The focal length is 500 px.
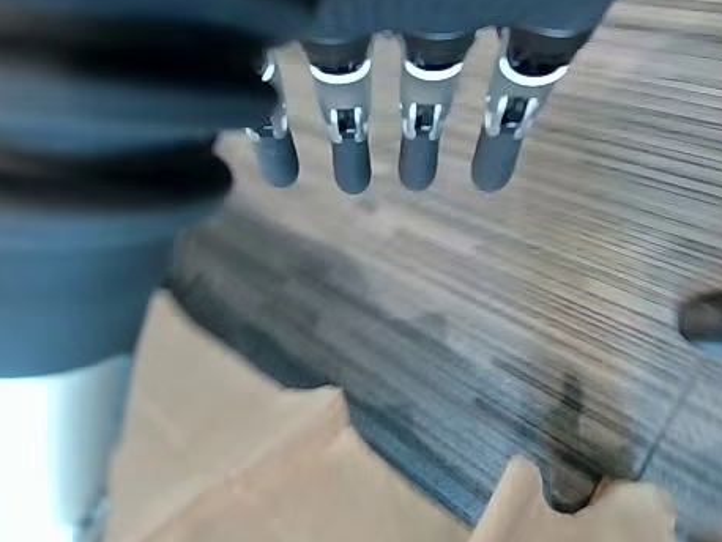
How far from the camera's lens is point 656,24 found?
0.515 meters

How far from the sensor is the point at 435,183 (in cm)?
67.9

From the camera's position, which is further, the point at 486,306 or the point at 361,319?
the point at 361,319

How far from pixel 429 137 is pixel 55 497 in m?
0.143

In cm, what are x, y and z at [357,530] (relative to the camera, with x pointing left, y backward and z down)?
(0.4, -42.7, 22.1)

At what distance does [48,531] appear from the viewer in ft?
0.241

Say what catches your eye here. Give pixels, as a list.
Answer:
- beige skirt [297,508]

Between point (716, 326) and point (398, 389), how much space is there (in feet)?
1.317

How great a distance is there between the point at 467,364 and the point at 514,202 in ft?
0.739

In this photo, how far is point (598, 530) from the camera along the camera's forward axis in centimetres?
48.5

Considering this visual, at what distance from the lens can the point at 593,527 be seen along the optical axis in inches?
19.25

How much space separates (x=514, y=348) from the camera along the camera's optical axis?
0.640 metres

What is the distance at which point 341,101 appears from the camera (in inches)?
5.90

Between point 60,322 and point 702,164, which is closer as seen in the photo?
point 60,322

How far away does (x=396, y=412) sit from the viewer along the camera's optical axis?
0.748 m

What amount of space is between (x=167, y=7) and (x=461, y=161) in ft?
2.084

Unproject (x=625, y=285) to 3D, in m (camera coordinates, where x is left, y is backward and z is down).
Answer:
(-0.293, -0.561, 0.016)

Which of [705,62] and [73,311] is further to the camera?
[705,62]
